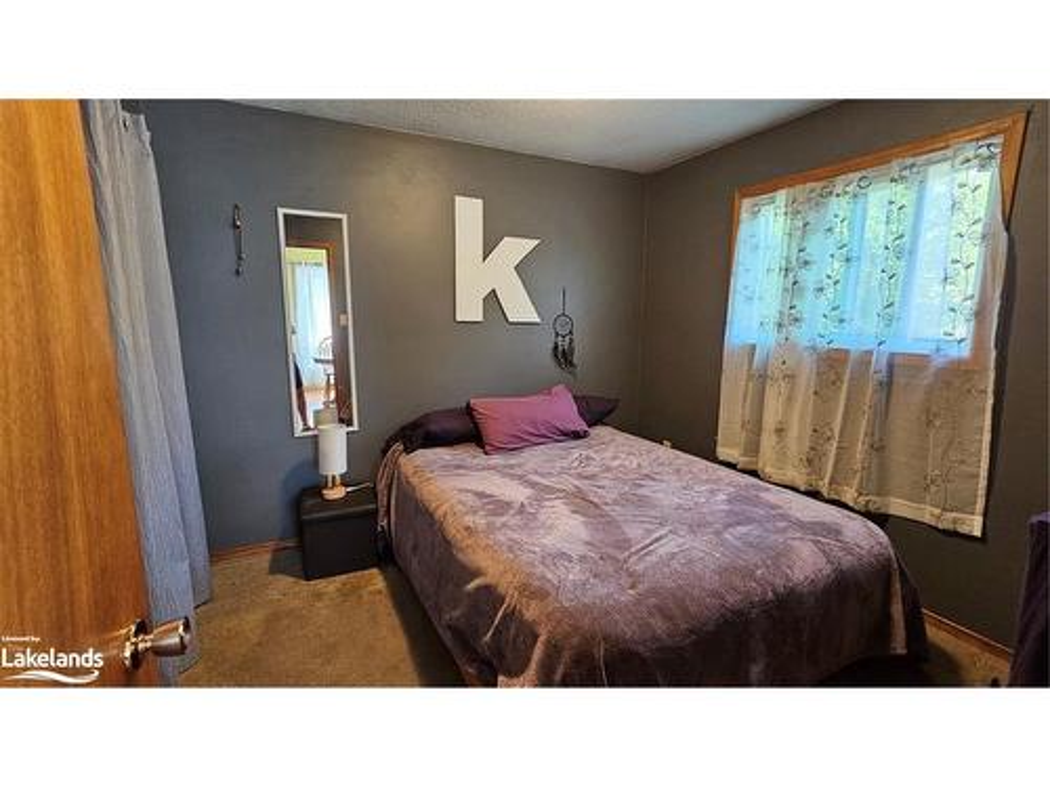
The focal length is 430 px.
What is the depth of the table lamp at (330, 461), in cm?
218.0
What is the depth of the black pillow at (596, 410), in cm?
277.3
